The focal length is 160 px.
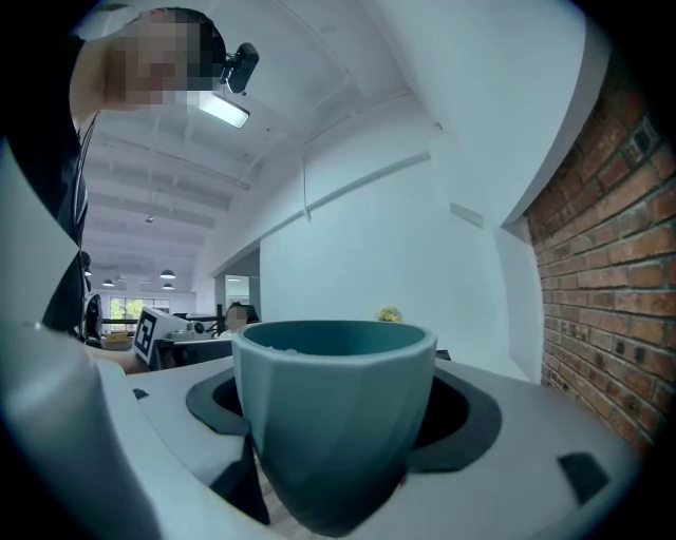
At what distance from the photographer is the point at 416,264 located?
39.53 inches

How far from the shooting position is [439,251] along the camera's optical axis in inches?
36.32

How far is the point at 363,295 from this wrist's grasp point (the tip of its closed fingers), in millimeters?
1122

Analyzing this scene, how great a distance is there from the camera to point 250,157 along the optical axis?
2.123 metres

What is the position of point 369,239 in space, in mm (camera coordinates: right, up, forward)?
(237, 242, 1224)

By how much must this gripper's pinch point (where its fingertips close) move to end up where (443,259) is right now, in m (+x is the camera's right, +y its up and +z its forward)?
(0.668, 0.121, 0.801)

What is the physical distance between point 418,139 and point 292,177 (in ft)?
4.961

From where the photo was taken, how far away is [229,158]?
206.5cm

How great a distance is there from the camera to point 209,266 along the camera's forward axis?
3.924m

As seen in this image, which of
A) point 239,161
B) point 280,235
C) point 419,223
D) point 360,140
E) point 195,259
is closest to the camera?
point 419,223

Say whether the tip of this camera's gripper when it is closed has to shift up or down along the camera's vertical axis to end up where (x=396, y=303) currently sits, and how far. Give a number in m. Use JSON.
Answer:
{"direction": "down", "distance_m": 0.173}

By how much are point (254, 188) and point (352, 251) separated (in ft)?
7.987

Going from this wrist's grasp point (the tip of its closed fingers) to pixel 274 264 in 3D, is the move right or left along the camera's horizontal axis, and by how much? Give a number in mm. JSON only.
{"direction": "left", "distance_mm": 817}

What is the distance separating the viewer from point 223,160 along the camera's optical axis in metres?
2.013

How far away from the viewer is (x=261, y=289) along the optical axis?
207.5 cm

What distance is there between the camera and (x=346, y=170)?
4.406 ft

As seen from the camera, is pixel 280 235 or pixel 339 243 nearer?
pixel 339 243

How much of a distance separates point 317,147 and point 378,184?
105.5 centimetres

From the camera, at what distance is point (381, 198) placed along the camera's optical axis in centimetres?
119.1

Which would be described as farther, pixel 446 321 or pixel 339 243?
pixel 339 243

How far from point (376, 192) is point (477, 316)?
45.57 inches

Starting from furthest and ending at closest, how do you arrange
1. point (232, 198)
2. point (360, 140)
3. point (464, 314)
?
1. point (232, 198)
2. point (360, 140)
3. point (464, 314)

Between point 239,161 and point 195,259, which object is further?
point 195,259

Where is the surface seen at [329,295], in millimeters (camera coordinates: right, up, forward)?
(-87, -223, 1393)

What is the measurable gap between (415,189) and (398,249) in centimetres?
47.7

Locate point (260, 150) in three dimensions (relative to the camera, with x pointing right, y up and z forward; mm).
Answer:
(-1232, 1894, 2000)

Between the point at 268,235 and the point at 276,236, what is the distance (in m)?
0.197
